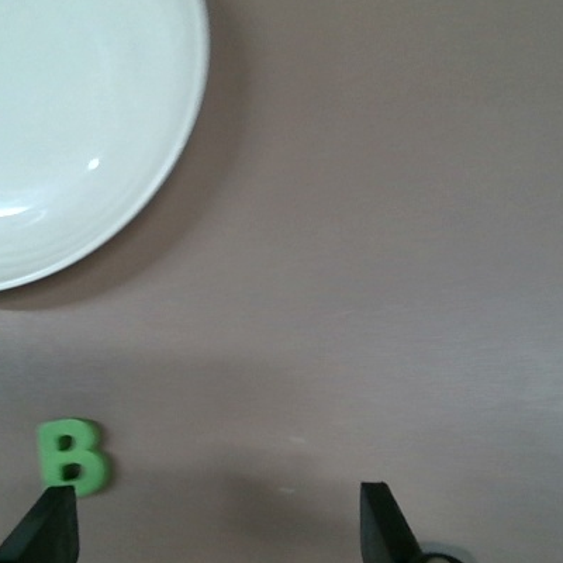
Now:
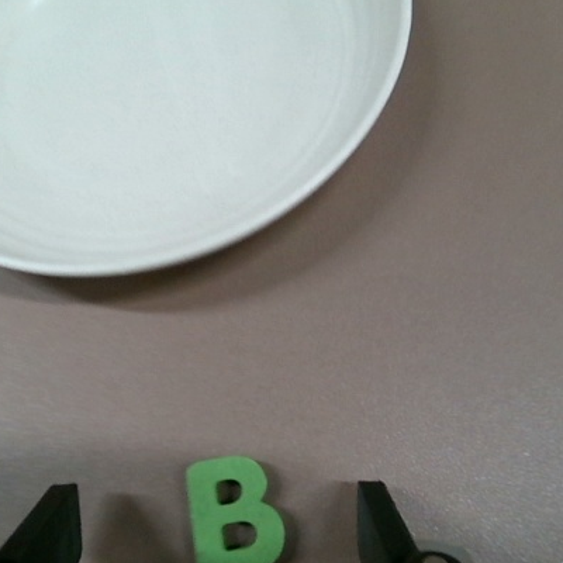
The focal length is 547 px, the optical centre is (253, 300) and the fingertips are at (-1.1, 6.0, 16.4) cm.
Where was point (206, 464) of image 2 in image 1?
[50, 424]
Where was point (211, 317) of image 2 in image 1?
[67, 314]
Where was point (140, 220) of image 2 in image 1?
[8, 237]
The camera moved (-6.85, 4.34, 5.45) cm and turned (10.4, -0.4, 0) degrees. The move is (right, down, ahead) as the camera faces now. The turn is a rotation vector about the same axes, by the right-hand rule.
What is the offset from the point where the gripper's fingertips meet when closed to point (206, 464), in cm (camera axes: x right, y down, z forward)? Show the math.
Match in image 1: (50, 424)
Lens distortion: small
Without the rotation = (50, 424) rotated by (-10.4, 0.4, 0) degrees = (42, 534)
Parallax in x = 42 - 206 = -164 px
Pixels from centre = 42 - 253 = -211 px
Depth = (focal length * move right - pixels from centre * move ahead) / parallax = (547 * (-6.85) - (-211) * 5.45) / (-164) = (-3746.95 - (-1149.95)) / (-164) = -2597 / (-164) = 15.8 cm
Right of the camera = (x - centre x) * depth / focal length = (206 - 253) * 15.8 / 547 = -1.4 cm
Down from the camera = (y - centre y) * depth / focal length = (464 - 300) * 15.8 / 547 = 4.7 cm
From the fingertips = (right, down, depth) - fingertips = (-1.4, 4.7, 15.8) - (-1.1, 6.0, 16.4) = (-0.3, -1.3, -0.6) cm
Between the fingers? maybe
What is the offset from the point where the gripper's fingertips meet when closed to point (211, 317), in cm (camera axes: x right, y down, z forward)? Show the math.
Match in image 1: (67, 314)
Lens distortion: small
Without the rotation = (67, 314) rotated by (-10.4, 0.4, 0) degrees = (67, 415)
Parallax in x = 67 - 211 = -144 px
Pixels from centre = 67 - 253 = -186 px
Depth = (focal length * move right - pixels from centre * move ahead) / parallax = (547 * (-6.85) - (-186) * 5.45) / (-144) = (-3746.95 - (-1013.7)) / (-144) = -2733.25 / (-144) = 19.0 cm
Right of the camera = (x - centre x) * depth / focal length = (211 - 253) * 19.0 / 547 = -1.5 cm
Down from the camera = (y - centre y) * depth / focal length = (317 - 300) * 19.0 / 547 = 0.6 cm
From the fingertips = (right, down, depth) - fingertips = (-1.5, 0.6, 19.0) - (-1.1, 6.0, 16.4) = (-0.4, -5.4, 2.6) cm
Between the fingers? no
